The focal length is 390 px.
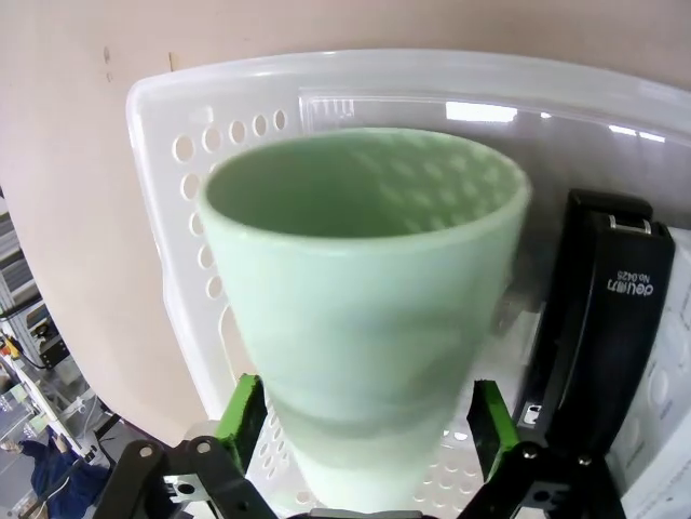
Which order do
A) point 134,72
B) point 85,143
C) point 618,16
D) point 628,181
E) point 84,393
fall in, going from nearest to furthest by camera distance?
point 618,16, point 628,181, point 134,72, point 85,143, point 84,393

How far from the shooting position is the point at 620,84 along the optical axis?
9.5cm

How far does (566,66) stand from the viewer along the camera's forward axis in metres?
0.10

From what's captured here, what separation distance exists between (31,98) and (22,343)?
160.3 cm

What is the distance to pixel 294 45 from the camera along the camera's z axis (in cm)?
13.9

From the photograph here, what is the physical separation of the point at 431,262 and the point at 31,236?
1.503ft

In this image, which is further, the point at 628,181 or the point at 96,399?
the point at 96,399

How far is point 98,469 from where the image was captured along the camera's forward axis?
183.2 cm

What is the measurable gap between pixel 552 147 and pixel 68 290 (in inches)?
17.23

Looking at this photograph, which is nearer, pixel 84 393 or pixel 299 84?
pixel 299 84

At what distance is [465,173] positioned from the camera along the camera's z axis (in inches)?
3.91

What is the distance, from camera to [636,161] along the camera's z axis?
104 mm

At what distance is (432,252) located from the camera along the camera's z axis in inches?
2.45

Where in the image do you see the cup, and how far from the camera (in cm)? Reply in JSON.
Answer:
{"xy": [367, 281], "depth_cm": 6.3}

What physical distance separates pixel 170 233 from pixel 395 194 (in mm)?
68

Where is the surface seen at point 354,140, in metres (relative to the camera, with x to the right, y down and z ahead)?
(0.003, -0.037, 0.109)

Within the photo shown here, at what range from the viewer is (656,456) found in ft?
0.23

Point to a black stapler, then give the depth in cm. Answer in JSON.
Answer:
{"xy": [610, 325], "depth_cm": 9.3}

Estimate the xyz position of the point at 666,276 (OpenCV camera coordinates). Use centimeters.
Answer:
(9.1, 0.3, 8.4)
